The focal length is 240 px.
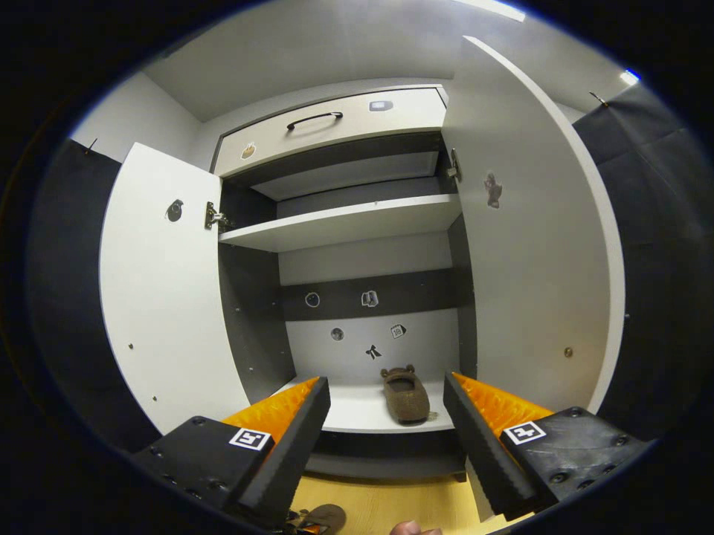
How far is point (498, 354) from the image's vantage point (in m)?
0.233

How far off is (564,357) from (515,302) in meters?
0.093

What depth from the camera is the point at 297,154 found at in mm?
393

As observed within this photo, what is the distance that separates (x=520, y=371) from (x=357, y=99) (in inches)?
22.07

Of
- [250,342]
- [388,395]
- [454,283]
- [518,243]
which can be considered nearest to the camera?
[518,243]

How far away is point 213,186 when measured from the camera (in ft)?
1.320

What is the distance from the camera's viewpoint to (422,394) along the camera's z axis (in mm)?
378

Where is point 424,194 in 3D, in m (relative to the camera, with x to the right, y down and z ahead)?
(0.177, -0.225, 0.593)

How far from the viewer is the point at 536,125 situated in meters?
0.097

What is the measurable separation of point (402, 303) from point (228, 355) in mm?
453

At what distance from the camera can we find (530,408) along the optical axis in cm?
6.8

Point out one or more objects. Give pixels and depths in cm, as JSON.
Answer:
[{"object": "dark handle", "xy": [316, 117], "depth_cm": 36.4}]

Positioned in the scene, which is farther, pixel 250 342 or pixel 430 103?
pixel 250 342

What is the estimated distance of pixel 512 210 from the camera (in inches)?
6.89

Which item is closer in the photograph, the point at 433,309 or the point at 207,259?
the point at 207,259

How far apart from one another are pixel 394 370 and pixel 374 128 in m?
0.590

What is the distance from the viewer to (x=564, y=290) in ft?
0.365

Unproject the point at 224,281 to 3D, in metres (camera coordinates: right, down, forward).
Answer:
(-0.278, 0.030, 0.444)
